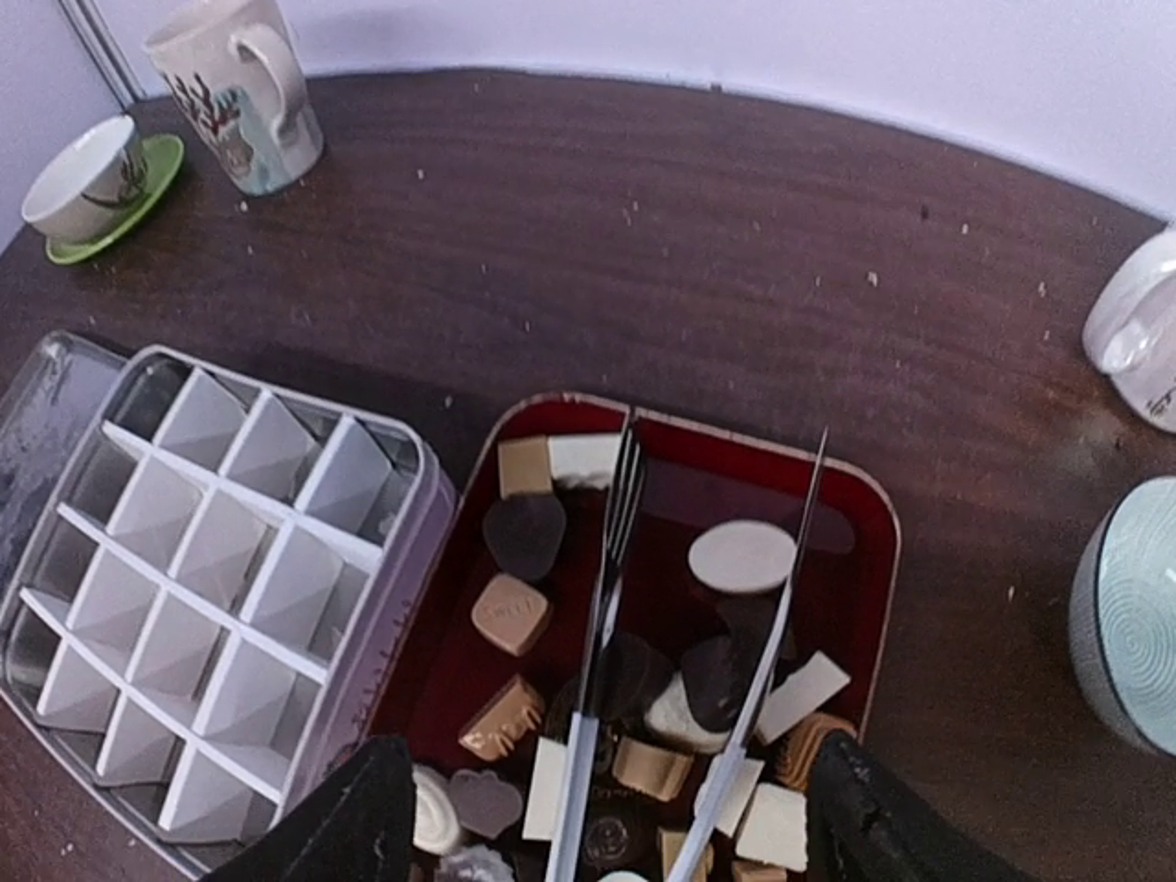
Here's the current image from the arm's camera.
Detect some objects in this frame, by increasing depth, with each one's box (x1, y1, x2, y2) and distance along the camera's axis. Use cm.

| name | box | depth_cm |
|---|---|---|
| chocolate candy | [658, 829, 715, 882] | 17.2 |
| chocolate candy | [581, 799, 654, 871] | 17.7 |
| chocolate candy | [612, 737, 693, 803] | 18.2 |
| chocolate candy | [448, 770, 524, 840] | 18.5 |
| chocolate candy | [682, 636, 753, 733] | 19.0 |
| chocolate candy | [643, 674, 729, 753] | 19.4 |
| chocolate candy | [459, 676, 544, 763] | 19.8 |
| clear plastic compartment tray | [0, 347, 454, 875] | 21.1 |
| chocolate candy | [470, 573, 551, 658] | 22.3 |
| chocolate candy | [483, 494, 566, 584] | 22.9 |
| chocolate candy | [498, 435, 553, 498] | 24.2 |
| red tray | [368, 393, 900, 825] | 25.4 |
| white floral mug | [145, 0, 323, 195] | 28.4 |
| green saucer | [46, 134, 184, 265] | 40.9 |

